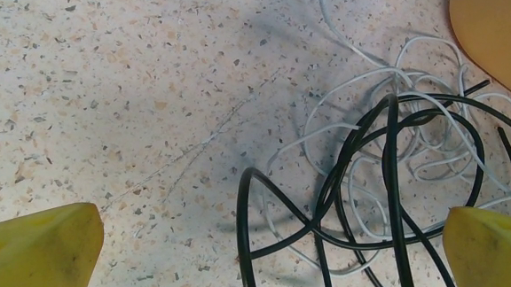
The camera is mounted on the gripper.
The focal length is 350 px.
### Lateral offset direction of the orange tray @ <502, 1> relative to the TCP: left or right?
right

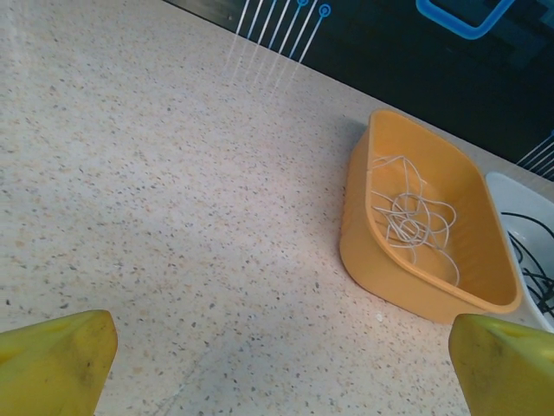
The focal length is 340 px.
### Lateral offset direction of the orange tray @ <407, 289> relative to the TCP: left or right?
right

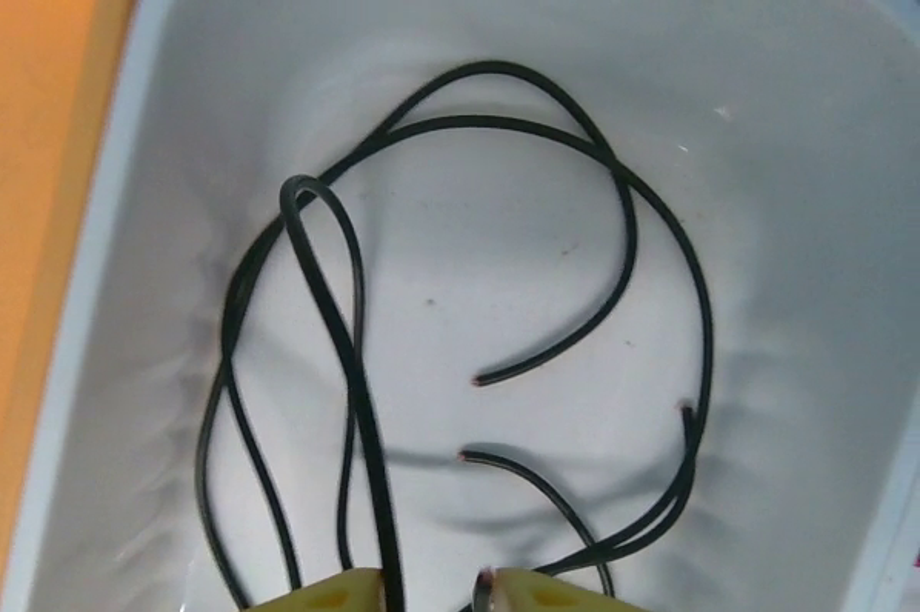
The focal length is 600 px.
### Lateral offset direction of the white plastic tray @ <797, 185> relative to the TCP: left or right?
right

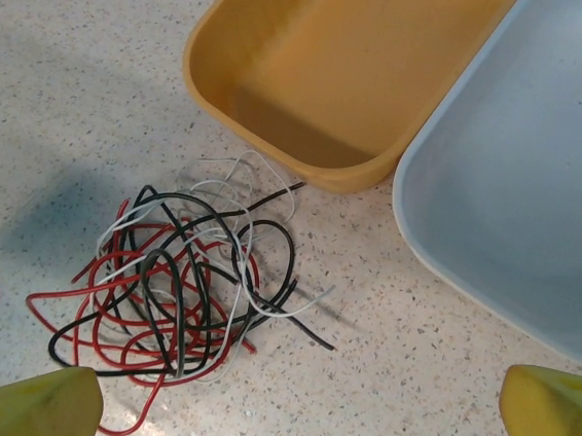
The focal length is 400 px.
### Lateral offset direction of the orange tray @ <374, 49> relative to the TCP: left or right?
right

